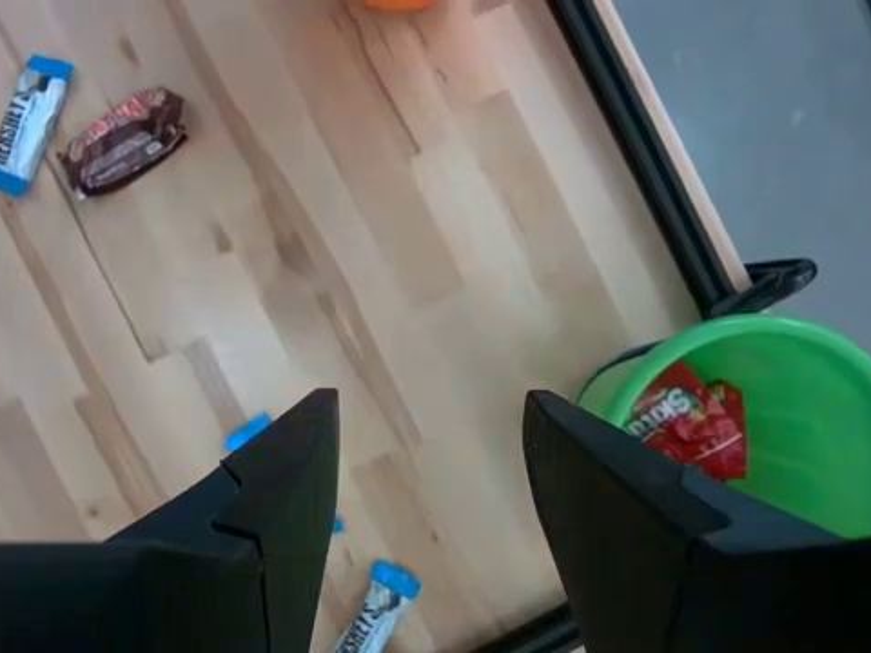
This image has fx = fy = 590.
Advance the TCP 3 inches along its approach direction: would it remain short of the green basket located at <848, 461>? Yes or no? Yes
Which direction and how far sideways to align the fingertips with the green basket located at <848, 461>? Right by 23.4 centimetres
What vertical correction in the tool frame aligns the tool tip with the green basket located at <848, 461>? Down by 12.4 centimetres
